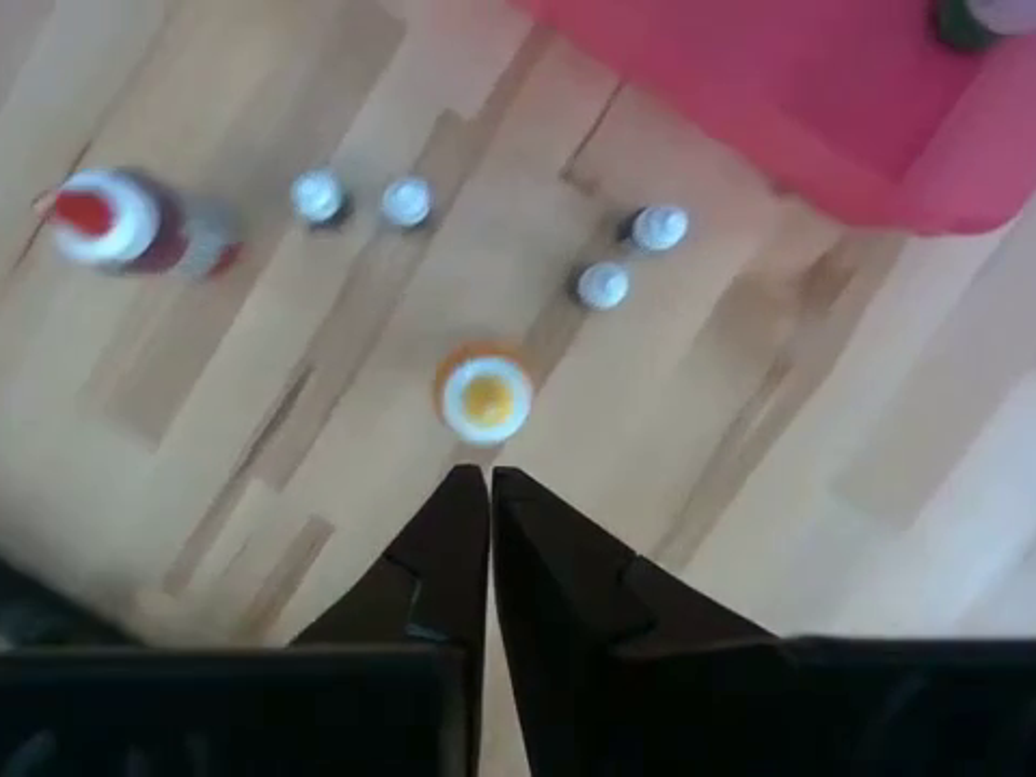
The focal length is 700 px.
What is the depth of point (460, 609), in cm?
6.4
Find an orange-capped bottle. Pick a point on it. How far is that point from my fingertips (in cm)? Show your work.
Where the fingertips would meet: pixel (501, 507), depth ≈ 10.9 cm
Orange-capped bottle: pixel (482, 398), depth ≈ 20.9 cm
Ahead = object depth - fingertip depth = 20.9 - 10.9 = 10.0 cm
Right of the fingertips ≈ 0.4 cm
Down from the fingertips ≈ -1.5 cm
Distance = sqrt(ahead^2 + right^2 + down^2) = sqrt(10.0^2 + 0.4^2 + (-1.5)^2) = 10.1 cm
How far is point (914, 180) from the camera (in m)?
0.297
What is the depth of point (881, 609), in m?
0.319
